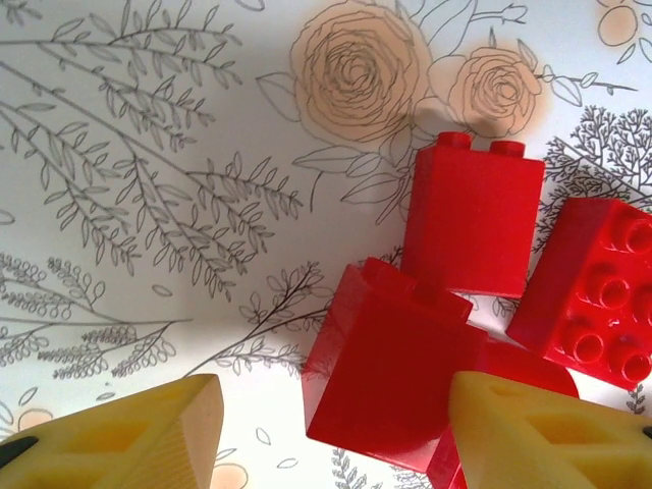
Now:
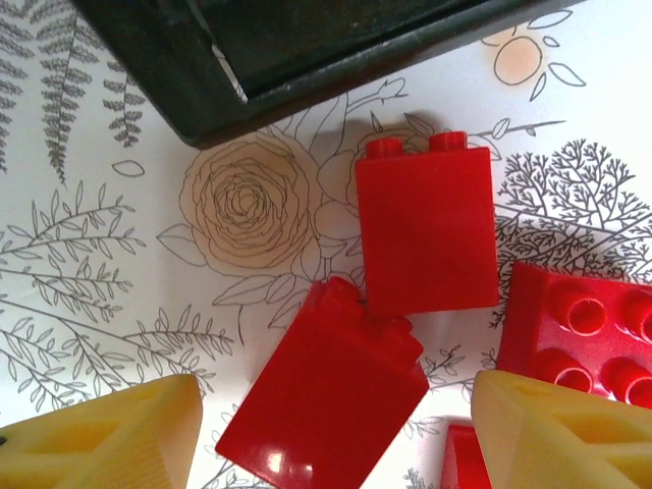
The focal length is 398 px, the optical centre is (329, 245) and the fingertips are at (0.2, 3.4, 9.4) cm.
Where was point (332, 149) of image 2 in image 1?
[449, 49]
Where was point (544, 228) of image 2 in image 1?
[596, 176]
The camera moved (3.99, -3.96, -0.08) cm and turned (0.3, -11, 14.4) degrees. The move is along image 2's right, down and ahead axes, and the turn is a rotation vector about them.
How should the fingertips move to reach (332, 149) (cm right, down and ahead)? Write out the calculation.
Same point in image 1: (449, 49)
Lens distortion: small
Corrected for the turn = (449, 49) rotated by (-0.3, 11, -14.4) degrees = (479, 3)
Shift in x = 479 - 332 = 147 px
Pixels from centre = 479 - 329 = 150 px
Depth = (focal length × move right - pixels from centre × move ahead) / shift = (398 × 3.99 - 150 × (-0.08)) / 147 = (1588.02 - (-12)) / 147 = 1600.02 / 147 = 10.9 cm
Right of the camera = (x - centre x) × depth / focal length = (332 - 329) × 10.9 / 398 = 0.1 cm
Down from the camera = (y - centre y) × depth / focal length = (149 - 245) × 10.9 / 398 = -2.6 cm
Offset = (right, down, depth) - fingertips = (0.1, -2.6, 10.9) - (0.2, 3.4, 9.4) = (-0.1, -6.0, 1.5) cm
If I closed now, would that point be between the fingertips? no
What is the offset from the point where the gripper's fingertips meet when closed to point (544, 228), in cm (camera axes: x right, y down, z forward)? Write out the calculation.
Same point in image 1: (596, 176)
Lens distortion: small
Corrected for the turn = (596, 176) rotated by (-0.3, 11, -14.4) degrees = (692, 82)
Shift in x = 692 - 544 = 148 px
Pixels from centre = 692 - 329 = 363 px
Depth = (focal length × move right - pixels from centre × move ahead) / shift = (398 × 3.99 - 363 × (-0.08)) / 148 = (1588.02 - (-29.04)) / 148 = 1617.06 / 148 = 10.9 cm
Right of the camera = (x - centre x) × depth / focal length = (544 - 329) × 10.9 / 398 = 5.9 cm
Down from the camera = (y - centre y) × depth / focal length = (228 - 245) × 10.9 / 398 = -0.5 cm
Offset = (right, down, depth) - fingertips = (5.9, -0.5, 10.9) - (0.2, 3.4, 9.4) = (5.7, -3.9, 1.5) cm
If I closed now, would that point be between the fingertips? no
